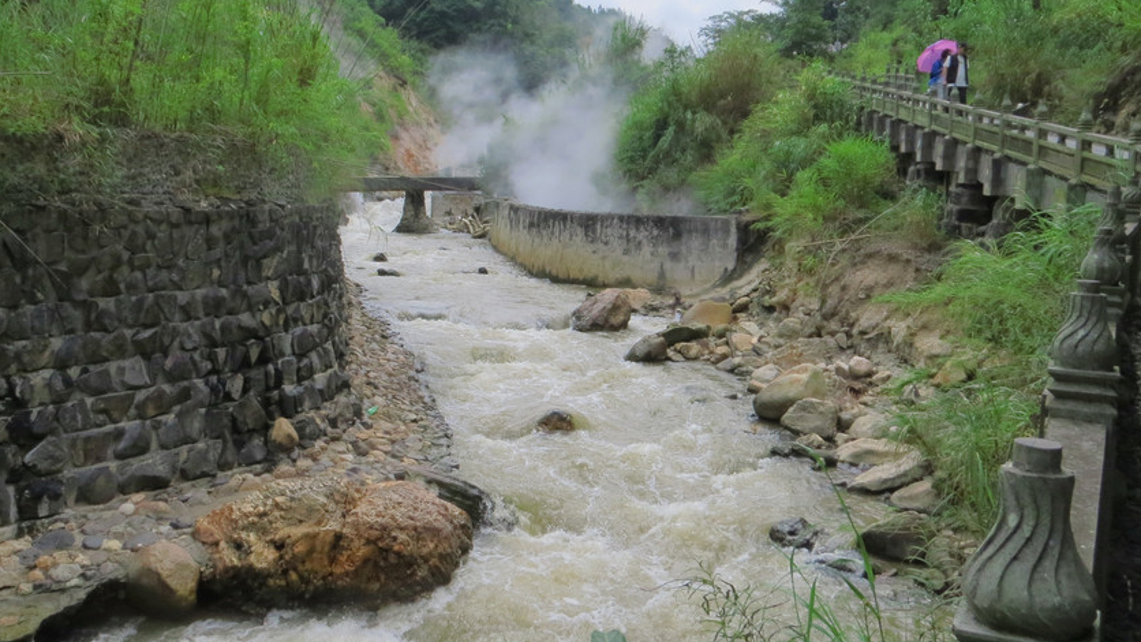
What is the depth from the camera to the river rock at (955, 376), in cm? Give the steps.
Opposite edges: (932, 384), (973, 366)
Physical span parallel to the image plane ≈ 38.0 cm
Span in the image = √((973 − 932)² + (384 − 366)²) = 45 px
Focal length ≈ 940 px
Depth = focal length × physical span ÷ span in the image = 940 × 38.0 ÷ 45 = 793.8 cm
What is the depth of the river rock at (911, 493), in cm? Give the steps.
Opposite edges: (888, 497), (939, 497)
Physical span parallel to the image plane ≈ 35.6 cm
Span in the image = 939 − 888 = 51 px
Depth = focal length × physical span ÷ span in the image = 940 × 35.6 ÷ 51 = 656.2 cm
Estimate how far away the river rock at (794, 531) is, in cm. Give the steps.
Opposite edges: (768, 530), (819, 534)
Physical span parallel to the image plane ≈ 34.0 cm
Span in the image = √((819 − 768)² + (534 − 530)²) = 51 px
Depth = focal length × physical span ÷ span in the image = 940 × 34.0 ÷ 51 = 626.7 cm
